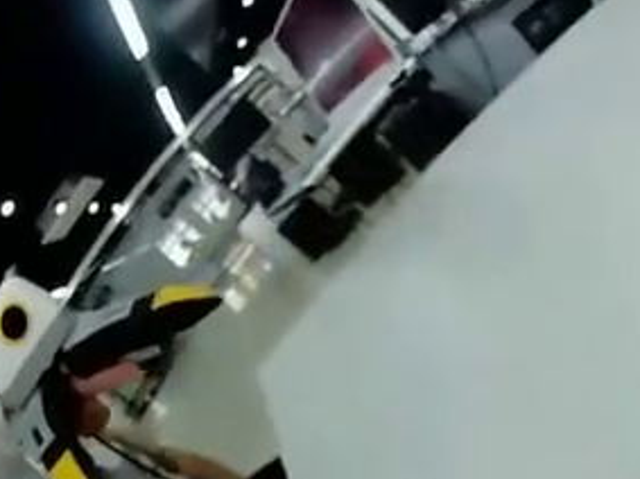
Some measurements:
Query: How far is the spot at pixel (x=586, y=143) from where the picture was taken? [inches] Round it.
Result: Around 13 inches
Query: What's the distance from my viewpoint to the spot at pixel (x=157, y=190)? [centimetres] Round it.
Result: Around 524 centimetres
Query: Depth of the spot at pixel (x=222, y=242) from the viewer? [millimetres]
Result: Around 5321 millimetres
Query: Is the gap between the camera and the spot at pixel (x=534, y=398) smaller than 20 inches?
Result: Yes
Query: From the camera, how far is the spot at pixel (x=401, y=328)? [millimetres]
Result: Around 352 millimetres
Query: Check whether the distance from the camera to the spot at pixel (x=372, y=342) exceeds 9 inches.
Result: Yes
